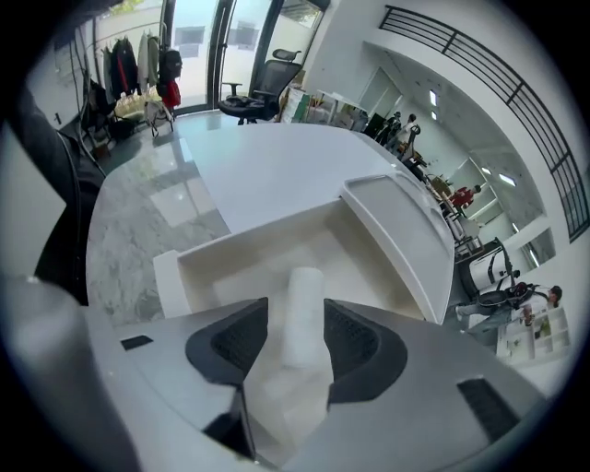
Say the depth of the spot at pixel column 250, row 201. 218 millimeters
Is the camera closer to the desk at pixel column 277, row 167 than to the spot at pixel column 335, row 243? (yes/no) no
Next, the distance between the spot at pixel column 408, row 213 and the desk at pixel column 277, row 167. 255 millimeters
depth of the spot at pixel column 408, row 213 174 millimeters
Can you see whether the spot at pixel column 289, row 157 or the spot at pixel column 191, row 203 is farther from the camera? the spot at pixel column 289, row 157
distance the spot at pixel column 289, row 157 and the spot at pixel column 250, row 201 165 millimeters
